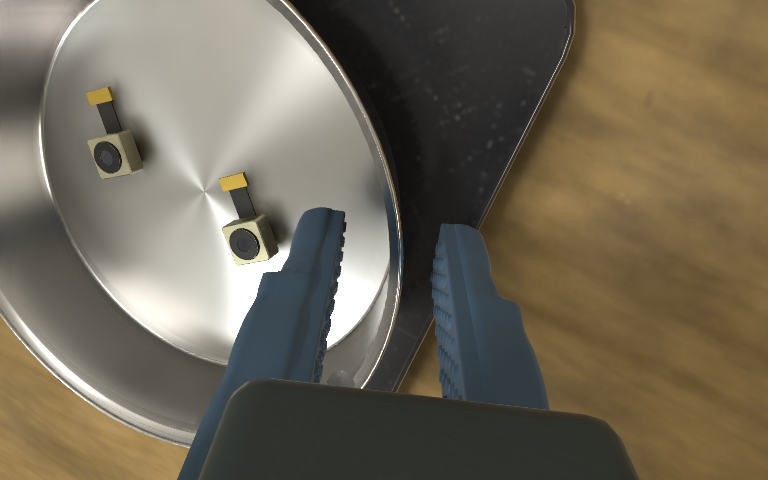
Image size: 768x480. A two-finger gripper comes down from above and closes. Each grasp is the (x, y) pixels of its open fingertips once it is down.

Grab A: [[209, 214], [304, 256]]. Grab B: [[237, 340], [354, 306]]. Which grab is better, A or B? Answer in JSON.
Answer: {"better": "A", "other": "misses"}

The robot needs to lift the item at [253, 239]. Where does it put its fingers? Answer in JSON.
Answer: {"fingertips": [[210, 245], [305, 225]]}

